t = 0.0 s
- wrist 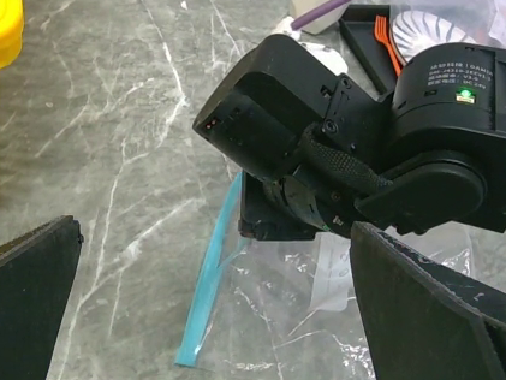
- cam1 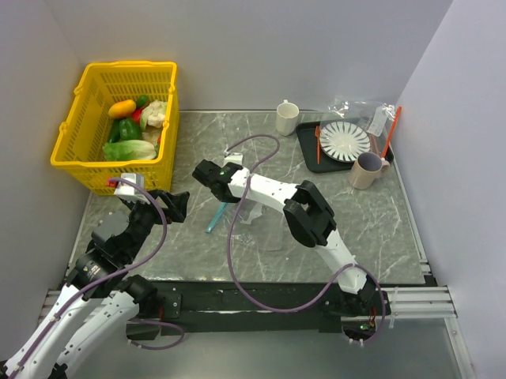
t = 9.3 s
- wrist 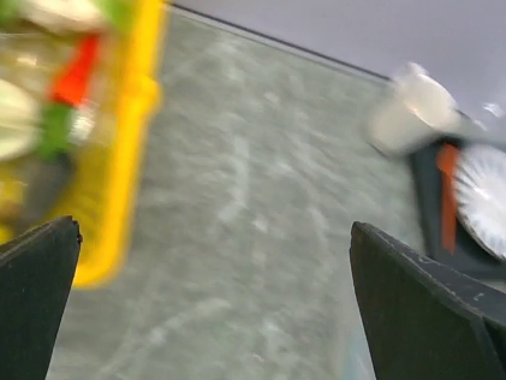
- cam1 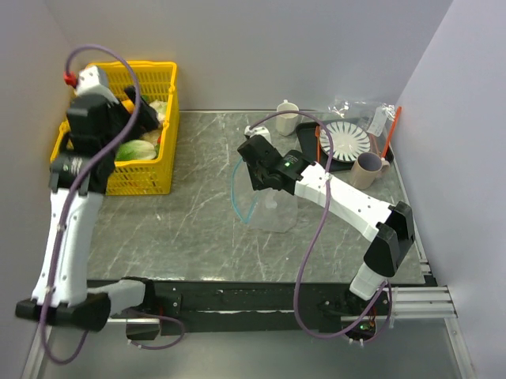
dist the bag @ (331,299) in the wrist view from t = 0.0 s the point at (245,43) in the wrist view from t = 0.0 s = 0.358 m
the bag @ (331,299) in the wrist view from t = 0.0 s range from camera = 0.476 m
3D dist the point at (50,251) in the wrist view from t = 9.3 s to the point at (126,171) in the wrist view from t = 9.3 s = 0.191 m
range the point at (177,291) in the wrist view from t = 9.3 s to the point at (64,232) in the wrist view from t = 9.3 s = 0.422 m
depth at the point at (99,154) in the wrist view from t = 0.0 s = 0.466 m
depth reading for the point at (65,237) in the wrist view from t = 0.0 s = 0.135 m
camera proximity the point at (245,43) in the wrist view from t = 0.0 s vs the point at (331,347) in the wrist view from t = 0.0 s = The point at (331,347) in the wrist view from t = 0.0 s
